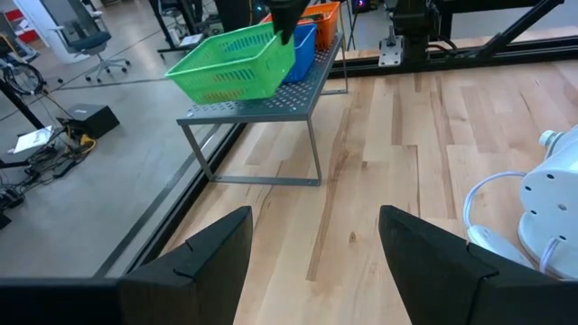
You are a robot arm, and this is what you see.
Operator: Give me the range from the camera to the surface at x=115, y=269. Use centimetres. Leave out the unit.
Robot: 155
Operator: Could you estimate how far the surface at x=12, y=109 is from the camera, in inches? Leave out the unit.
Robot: 146
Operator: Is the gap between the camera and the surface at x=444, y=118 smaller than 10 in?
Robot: No.
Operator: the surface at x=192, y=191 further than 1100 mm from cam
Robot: No.
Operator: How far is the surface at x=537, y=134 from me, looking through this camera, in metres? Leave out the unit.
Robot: 0.45
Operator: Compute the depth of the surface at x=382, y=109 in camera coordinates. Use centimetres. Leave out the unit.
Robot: 60
